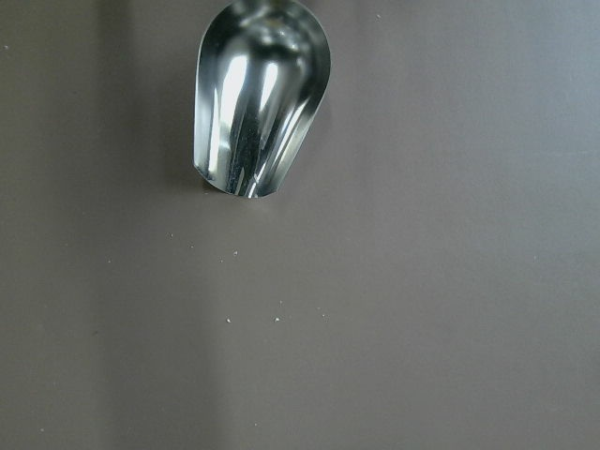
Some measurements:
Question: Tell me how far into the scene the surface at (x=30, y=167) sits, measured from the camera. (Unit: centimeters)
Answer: 34.6

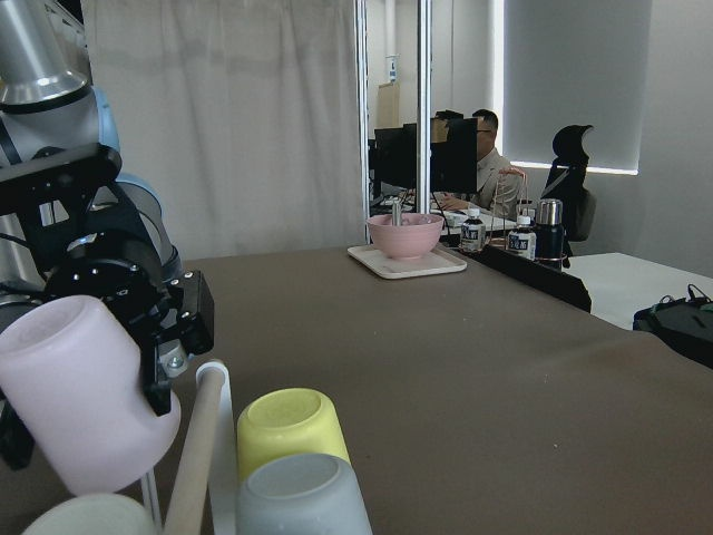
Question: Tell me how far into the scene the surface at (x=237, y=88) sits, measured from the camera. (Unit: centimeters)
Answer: 187.5

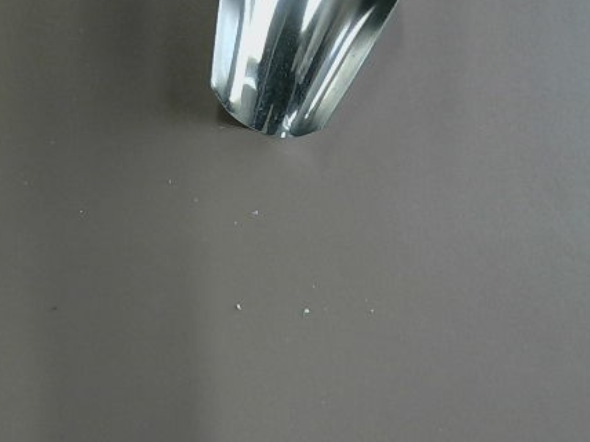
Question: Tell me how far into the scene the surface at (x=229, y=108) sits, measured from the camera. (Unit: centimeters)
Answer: 35.1

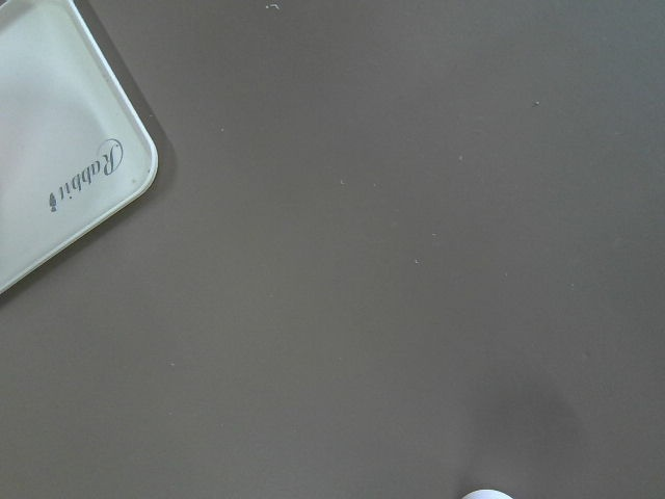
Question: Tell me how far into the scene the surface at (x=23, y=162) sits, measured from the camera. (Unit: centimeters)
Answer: 43.4

